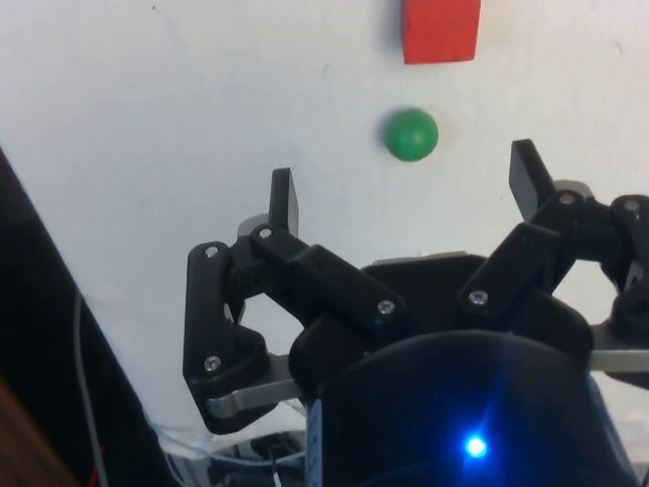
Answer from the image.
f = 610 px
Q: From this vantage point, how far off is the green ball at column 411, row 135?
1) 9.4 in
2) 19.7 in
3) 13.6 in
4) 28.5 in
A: 2
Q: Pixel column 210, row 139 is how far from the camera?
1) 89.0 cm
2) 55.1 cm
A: 2
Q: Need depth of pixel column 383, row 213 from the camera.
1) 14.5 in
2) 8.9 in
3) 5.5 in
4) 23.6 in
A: 4
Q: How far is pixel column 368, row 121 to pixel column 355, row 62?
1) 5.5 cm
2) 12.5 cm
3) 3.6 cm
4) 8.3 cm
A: 1
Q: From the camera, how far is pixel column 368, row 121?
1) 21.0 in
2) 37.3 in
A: 1
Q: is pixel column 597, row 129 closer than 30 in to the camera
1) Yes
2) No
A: 1
